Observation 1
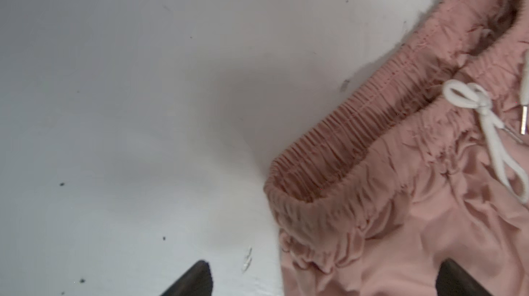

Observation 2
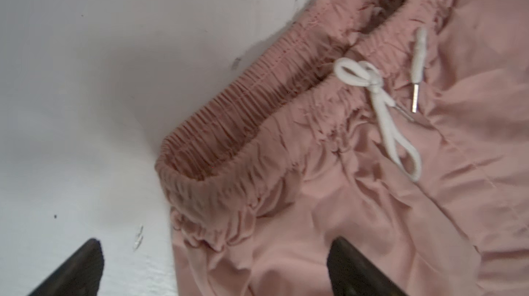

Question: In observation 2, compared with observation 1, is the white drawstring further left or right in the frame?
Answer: Left

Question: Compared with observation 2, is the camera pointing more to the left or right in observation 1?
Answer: Left

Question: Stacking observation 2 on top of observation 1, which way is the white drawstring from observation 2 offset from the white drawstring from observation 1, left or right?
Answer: Left

